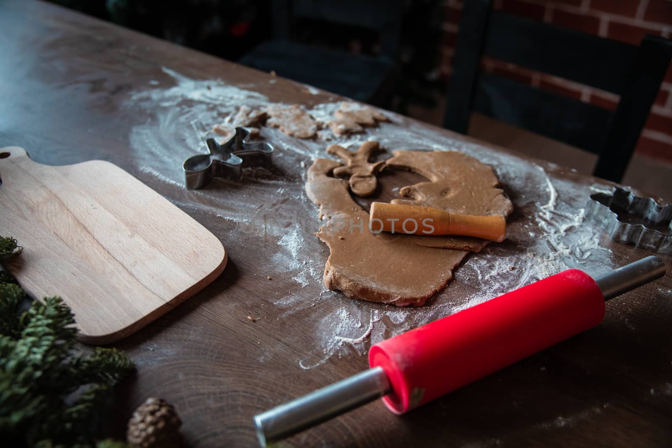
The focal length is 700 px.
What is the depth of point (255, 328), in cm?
70.6
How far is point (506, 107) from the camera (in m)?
1.224
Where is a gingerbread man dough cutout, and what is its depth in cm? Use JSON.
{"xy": [359, 167], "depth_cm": 92.3}
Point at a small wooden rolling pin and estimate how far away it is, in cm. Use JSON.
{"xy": [433, 222], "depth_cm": 79.8}
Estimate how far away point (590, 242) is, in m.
0.816
